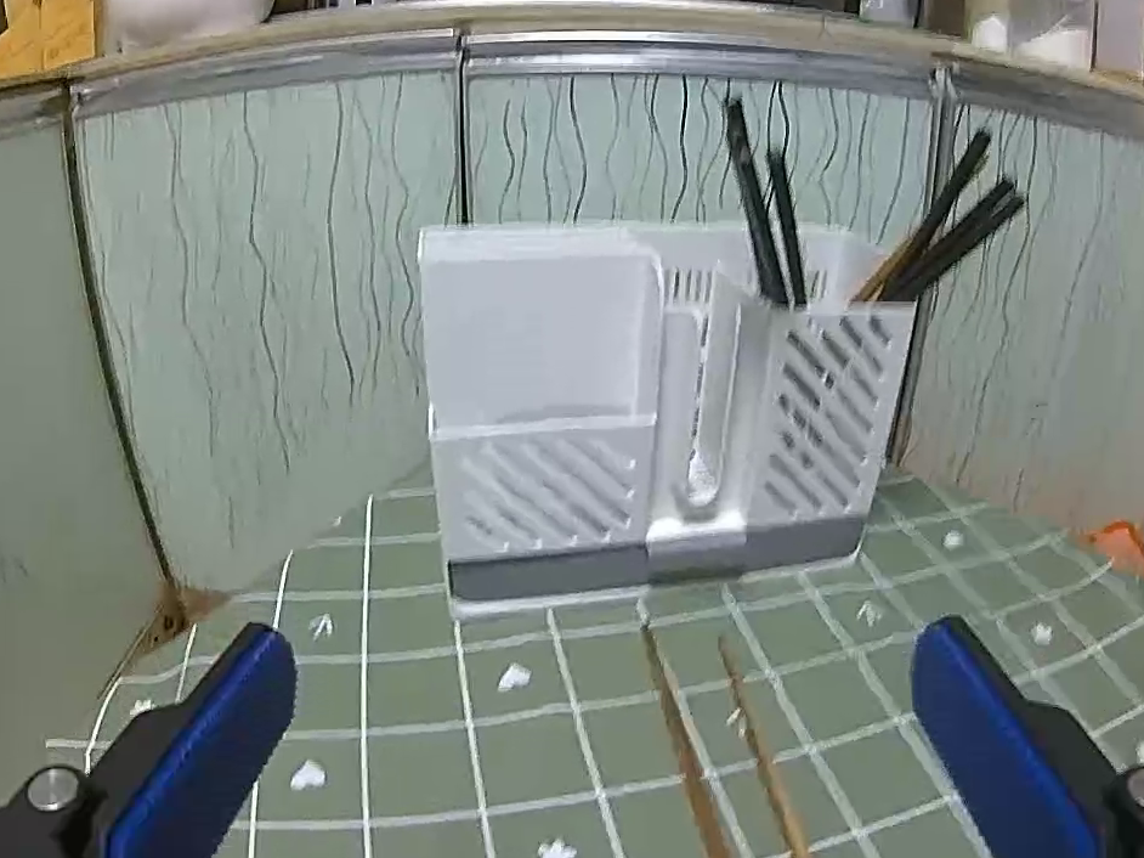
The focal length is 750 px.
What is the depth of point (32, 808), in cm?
5.7
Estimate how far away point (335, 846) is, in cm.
25.0
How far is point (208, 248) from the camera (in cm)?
68.6
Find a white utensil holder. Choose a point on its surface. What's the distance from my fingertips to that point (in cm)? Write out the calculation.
Where the fingertips would meet: pixel (598, 620), depth ≈ 13.1 cm
White utensil holder: pixel (719, 429), depth ≈ 36.0 cm
Forward = object depth − fingertip depth = 36.0 − 13.1 = 22.9 cm
Right of the fingertips ≈ 5.8 cm
Down from the fingertips ≈ -3.3 cm
Total distance = √(forward² + right² + down²) = √(22.9² + 5.8² + (-3.3)²) = 23.9 cm
